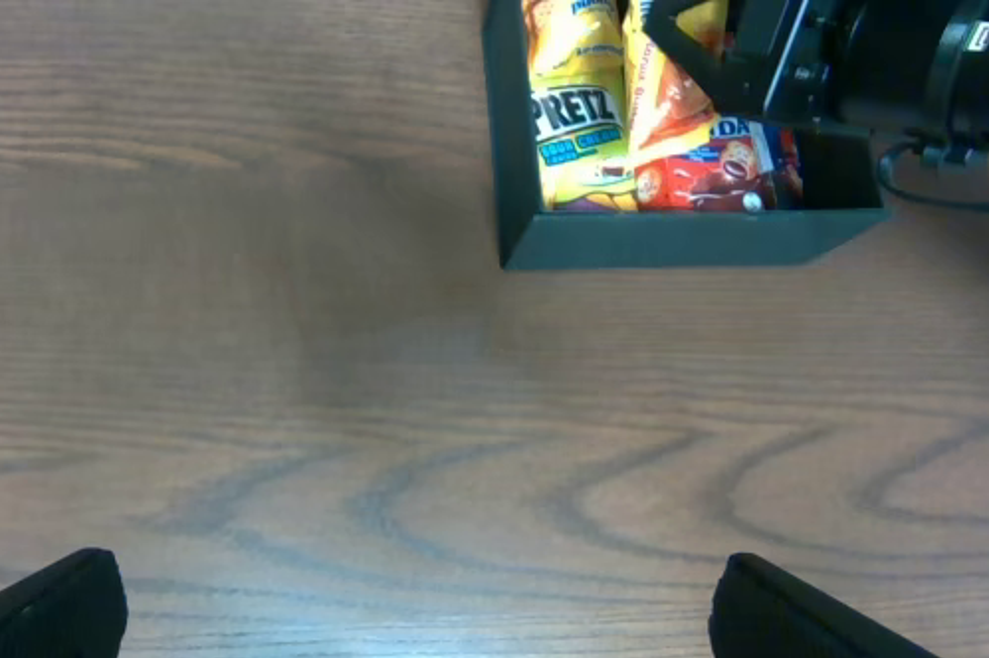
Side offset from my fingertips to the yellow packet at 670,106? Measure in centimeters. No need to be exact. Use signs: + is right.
15
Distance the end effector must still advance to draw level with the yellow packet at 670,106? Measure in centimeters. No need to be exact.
32
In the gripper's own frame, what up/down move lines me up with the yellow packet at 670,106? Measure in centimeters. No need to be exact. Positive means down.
-4
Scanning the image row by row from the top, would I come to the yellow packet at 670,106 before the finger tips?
yes
